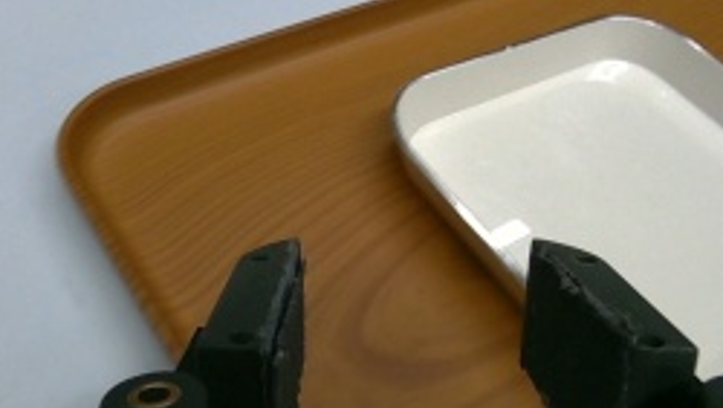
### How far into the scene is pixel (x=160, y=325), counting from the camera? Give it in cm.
About 16.7 cm.

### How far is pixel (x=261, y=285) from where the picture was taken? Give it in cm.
About 8.8 cm.

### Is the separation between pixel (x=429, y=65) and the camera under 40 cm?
Yep.

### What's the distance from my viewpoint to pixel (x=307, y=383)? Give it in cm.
About 17.0 cm.

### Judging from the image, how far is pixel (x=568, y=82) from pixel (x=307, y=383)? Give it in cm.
About 17.6 cm.

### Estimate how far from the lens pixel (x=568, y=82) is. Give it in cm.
About 27.2 cm.

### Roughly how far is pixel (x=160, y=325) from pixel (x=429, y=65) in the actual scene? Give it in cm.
About 16.0 cm.

